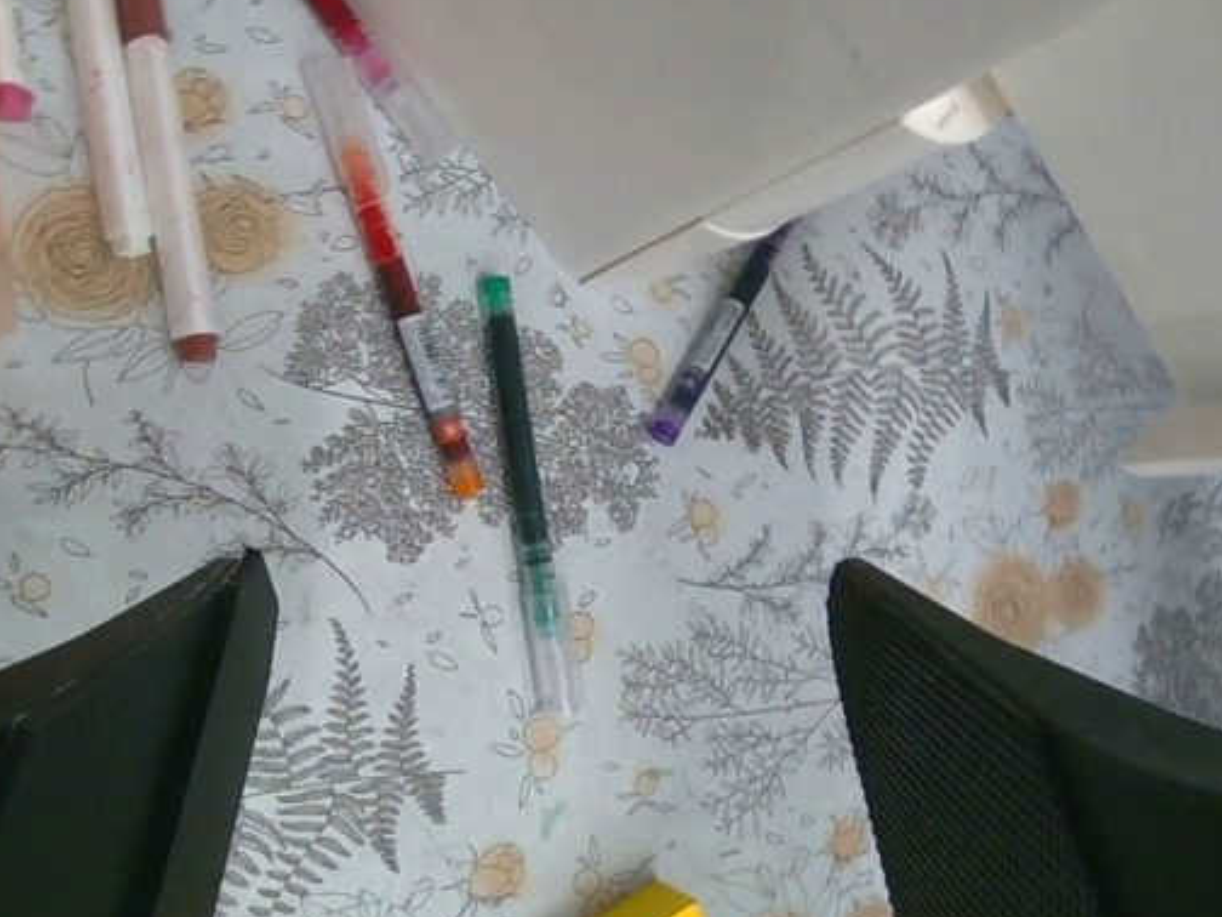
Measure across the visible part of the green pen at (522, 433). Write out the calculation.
Actual size ~ 14.0 cm
Opposite edges: (502, 278), (560, 713)
Apparent size = sqrt((560 - 502)**2 + (713 - 278)**2) = 439 px
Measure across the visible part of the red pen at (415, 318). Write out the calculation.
Actual size ~ 14.3 cm
Opposite edges: (320, 53), (479, 494)
Apparent size = sqrt((479 - 320)**2 + (494 - 53)**2) = 469 px
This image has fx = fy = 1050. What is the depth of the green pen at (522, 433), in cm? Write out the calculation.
Depth = focal length * actual size / apparent size = 1050 * 14.0 / 439 = 33.5 cm
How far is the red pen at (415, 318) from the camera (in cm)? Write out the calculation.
Depth = focal length * actual size / apparent size = 1050 * 14.3 / 469 = 32.0 cm
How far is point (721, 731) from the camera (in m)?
0.36
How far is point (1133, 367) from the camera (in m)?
0.47
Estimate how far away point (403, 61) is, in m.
0.33
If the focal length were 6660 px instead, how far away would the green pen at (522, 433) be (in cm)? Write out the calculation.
Depth = focal length * actual size / apparent size = 6660 * 14.0 / 439 = 212.4 cm
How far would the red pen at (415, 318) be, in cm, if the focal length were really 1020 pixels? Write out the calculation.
Depth = focal length * actual size / apparent size = 1020 * 14.3 / 469 = 31.1 cm
